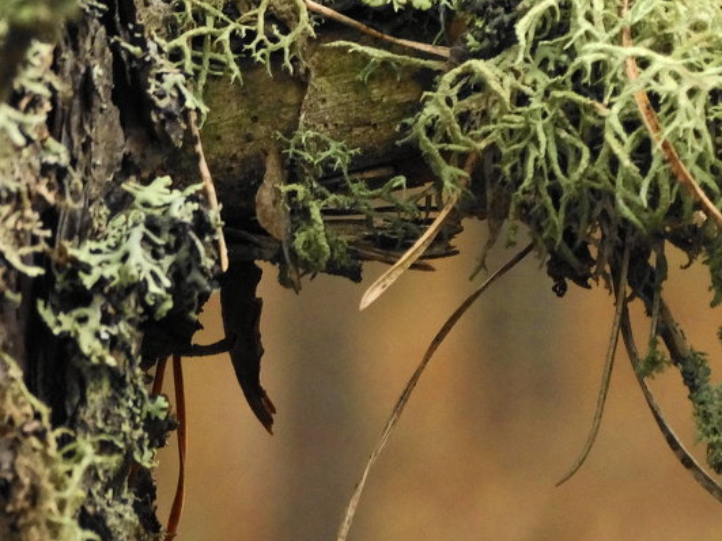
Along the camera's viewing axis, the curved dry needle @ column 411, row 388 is 258 millimeters out.
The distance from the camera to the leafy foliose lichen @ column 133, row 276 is 231 millimeters.
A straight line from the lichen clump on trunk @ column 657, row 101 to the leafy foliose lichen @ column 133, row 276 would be 63 millimeters long.
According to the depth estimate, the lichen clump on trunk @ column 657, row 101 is 247 millimeters from the camera.
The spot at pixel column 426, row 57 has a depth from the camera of 257 millimeters.
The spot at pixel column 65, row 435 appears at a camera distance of 230 millimeters.
